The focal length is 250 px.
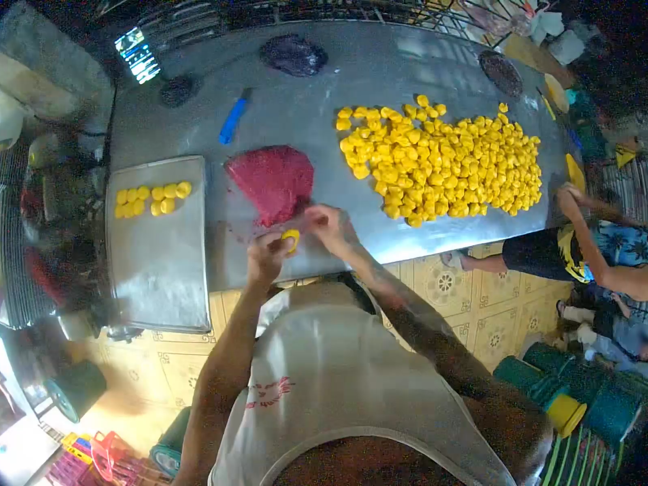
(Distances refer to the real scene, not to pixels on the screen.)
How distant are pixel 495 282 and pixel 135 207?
2009mm

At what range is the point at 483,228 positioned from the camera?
2.137 ft

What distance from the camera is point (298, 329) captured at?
38.1 cm

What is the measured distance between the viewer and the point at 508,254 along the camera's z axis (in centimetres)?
97.4

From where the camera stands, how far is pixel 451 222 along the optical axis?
627 millimetres

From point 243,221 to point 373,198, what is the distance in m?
0.321

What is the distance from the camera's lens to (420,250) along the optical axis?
652 mm

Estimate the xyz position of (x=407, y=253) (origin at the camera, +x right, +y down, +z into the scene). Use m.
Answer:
(0.226, 0.028, 0.649)

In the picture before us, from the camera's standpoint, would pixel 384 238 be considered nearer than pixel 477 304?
Yes

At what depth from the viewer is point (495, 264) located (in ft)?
4.888

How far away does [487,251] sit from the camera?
147.2cm

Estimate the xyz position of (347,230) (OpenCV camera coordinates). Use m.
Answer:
(0.046, -0.024, 0.488)

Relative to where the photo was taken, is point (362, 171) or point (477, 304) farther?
point (477, 304)

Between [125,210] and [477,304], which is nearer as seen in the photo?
[125,210]

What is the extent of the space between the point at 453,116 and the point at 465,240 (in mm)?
371

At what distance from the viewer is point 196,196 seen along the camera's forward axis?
1.765 ft

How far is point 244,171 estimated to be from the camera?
1.848 ft

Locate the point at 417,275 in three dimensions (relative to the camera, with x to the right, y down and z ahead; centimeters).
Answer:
(57.4, 19.8, 144.0)

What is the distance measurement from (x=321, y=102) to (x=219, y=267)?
0.498m

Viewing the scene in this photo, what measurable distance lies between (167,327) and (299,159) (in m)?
0.582

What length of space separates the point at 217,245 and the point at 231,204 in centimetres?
10.8
